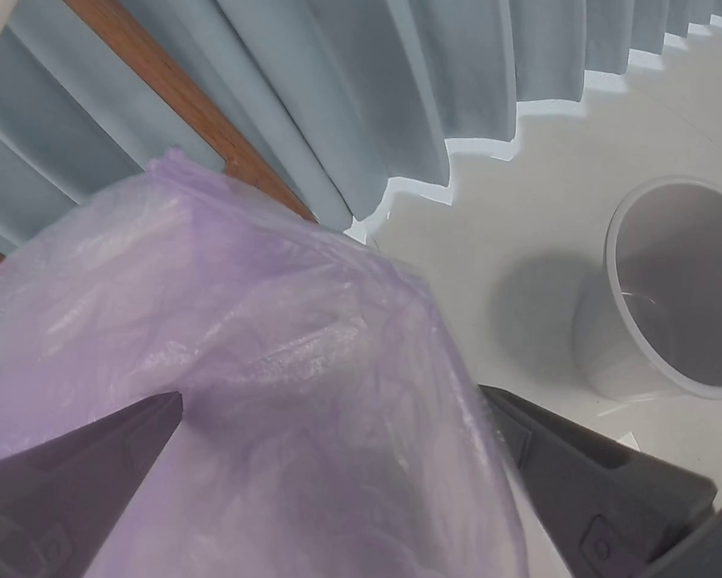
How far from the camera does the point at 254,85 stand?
1.079ft

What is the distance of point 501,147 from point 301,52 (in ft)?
1.594

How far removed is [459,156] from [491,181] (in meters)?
0.108

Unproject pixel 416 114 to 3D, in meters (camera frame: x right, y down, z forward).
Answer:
(0.098, -0.280, 0.457)

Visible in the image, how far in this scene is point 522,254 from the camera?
527mm

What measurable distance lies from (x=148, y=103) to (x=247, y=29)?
182 mm

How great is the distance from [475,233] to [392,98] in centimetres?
29.1

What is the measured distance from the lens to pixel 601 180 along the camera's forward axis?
516 mm

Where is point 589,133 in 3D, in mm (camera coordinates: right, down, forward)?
(520, -320, 556)

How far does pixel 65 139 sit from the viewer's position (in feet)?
0.978

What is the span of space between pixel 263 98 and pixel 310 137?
0.102 m

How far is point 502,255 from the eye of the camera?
54.0 centimetres

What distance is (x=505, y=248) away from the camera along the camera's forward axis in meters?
0.543

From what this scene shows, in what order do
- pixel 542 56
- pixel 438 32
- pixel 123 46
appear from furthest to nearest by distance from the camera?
1. pixel 542 56
2. pixel 438 32
3. pixel 123 46

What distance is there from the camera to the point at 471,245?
56.9 cm

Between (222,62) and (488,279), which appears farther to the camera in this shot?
(488,279)

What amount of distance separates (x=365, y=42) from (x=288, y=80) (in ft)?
0.469

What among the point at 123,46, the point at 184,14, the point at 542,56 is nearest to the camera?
the point at 123,46

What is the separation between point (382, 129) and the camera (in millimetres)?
536

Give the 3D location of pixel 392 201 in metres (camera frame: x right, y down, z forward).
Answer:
(0.072, -0.191, 0.673)

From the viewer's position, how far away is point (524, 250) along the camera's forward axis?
1.736 ft

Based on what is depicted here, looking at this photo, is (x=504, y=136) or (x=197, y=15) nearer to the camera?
(x=197, y=15)

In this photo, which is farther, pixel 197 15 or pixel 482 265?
pixel 482 265
